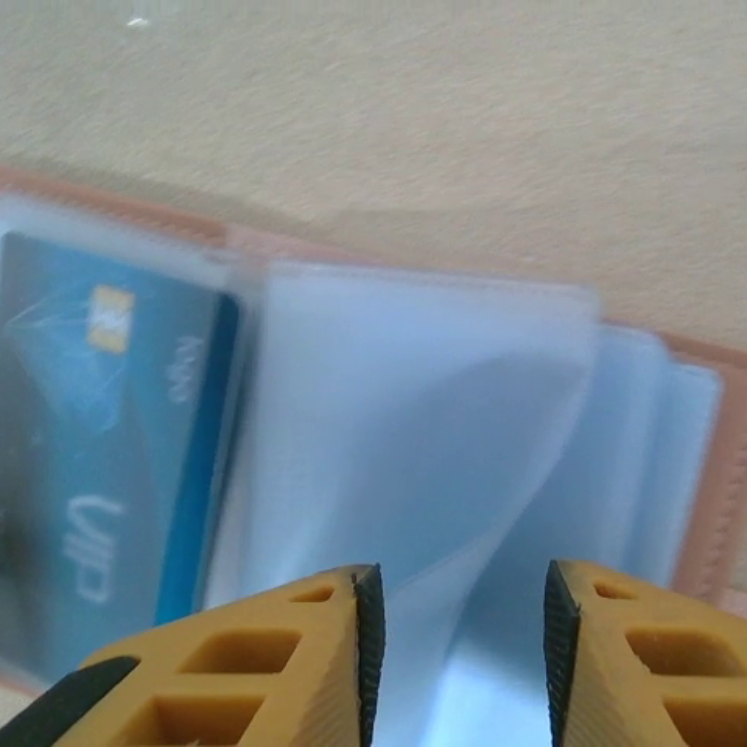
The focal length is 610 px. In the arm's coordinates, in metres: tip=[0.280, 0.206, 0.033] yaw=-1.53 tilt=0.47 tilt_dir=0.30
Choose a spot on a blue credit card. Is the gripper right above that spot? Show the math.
Blue credit card: pixel (111, 366)
Where the gripper would land: (479, 554)
Offset right in the image ≈ -0.066 m
Offset up in the image ≈ 0.035 m
Image right, in the arm's axes = (cos(yaw), sin(yaw)) = (cos(-1.53), sin(-1.53)) = (0.041, -0.999)
Image up, in the arm's axes = (-sin(yaw), cos(yaw)) = (0.999, 0.041)
Move = offset right × image right + offset up × image up = -0.066 × (0.041, -0.999) + 0.035 × (0.999, 0.041) = (0.032, 0.067) m
Target = tip + move = (0.280, 0.206) + (0.032, 0.067) = (0.312, 0.273) m
Length of the move = √(0.032² + 0.067²) = 0.074 m
Lined up (within 0.02 m)? 0.074 ≥ 0.02, so no
